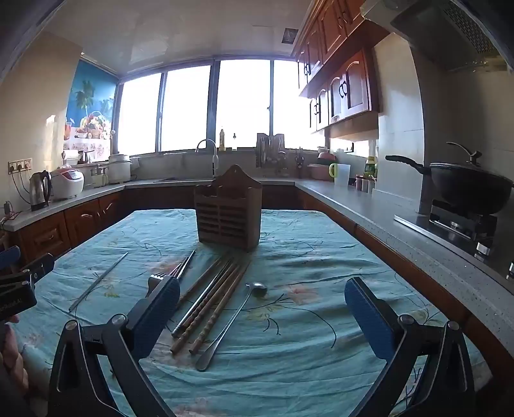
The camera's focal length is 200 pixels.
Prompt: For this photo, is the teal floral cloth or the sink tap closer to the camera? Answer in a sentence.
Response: It looks like the teal floral cloth is nearer.

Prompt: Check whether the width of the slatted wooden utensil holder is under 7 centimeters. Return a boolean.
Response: false

